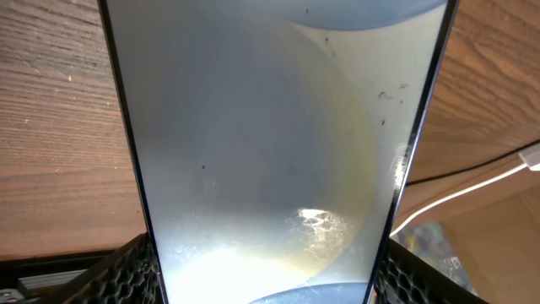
In the plane normal to the approach direction, the tool must move to align with the phone by 0.2 cm to the right and 5.7 cm up.
